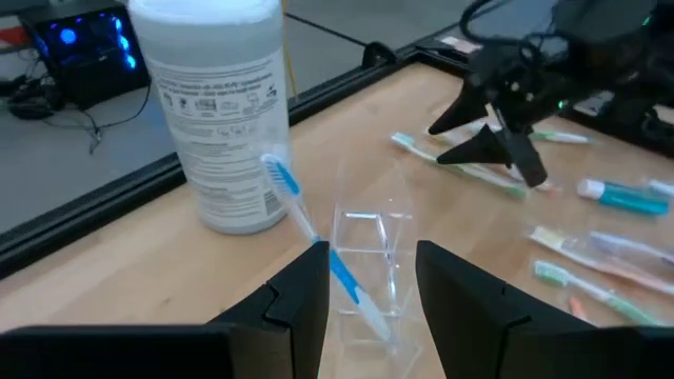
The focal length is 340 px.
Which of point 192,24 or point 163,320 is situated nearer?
point 192,24

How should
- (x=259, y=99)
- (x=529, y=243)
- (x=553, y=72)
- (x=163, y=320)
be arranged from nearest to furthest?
(x=259, y=99) → (x=163, y=320) → (x=553, y=72) → (x=529, y=243)

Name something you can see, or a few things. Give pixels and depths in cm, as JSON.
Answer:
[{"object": "canister", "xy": [216, 110], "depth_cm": 24.9}, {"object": "holder", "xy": [371, 267], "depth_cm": 33.4}]

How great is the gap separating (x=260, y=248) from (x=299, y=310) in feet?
0.952

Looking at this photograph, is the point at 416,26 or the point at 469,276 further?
the point at 416,26

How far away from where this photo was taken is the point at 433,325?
9.1 cm

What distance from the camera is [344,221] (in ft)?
1.230

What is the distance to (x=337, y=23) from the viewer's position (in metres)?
3.123

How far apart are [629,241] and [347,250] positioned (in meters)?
0.312

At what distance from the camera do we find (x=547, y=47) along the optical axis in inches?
12.56

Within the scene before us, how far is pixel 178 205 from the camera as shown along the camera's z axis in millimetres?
378

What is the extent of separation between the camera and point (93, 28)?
1893 mm

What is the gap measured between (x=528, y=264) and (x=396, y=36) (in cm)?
301.1

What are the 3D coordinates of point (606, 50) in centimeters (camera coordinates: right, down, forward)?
(21.6, -11.6, 27.3)

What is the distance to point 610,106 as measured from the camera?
51.7 centimetres

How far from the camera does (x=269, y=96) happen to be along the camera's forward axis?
26.5 cm

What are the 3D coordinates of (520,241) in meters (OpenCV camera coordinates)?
(0.196, 0.053, 0.368)

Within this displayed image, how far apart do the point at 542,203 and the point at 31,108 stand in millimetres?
2592
